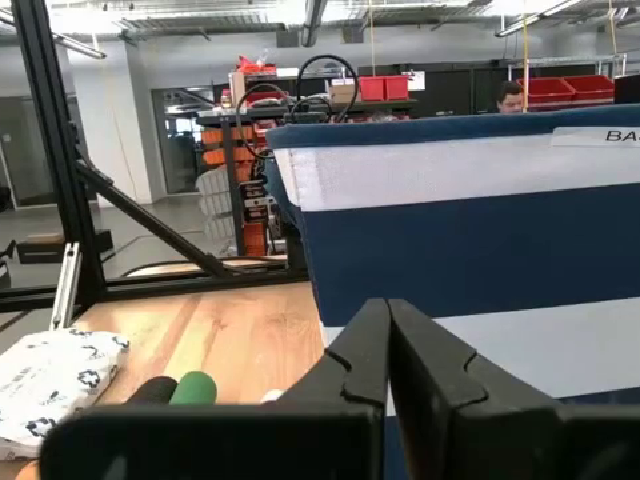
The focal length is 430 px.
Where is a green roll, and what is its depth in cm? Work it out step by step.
Location: (196, 392)
Edge pixels: (178, 388), (215, 388)
Size in the image = 215 − 178 = 37 px
Real size ≈ 3.4 cm
Depth = focal length × real size ÷ size in the image = 430 × 3.4 ÷ 37 = 39.5 cm
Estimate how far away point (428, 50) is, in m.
4.666
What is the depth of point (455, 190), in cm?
19.1
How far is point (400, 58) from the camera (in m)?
4.675
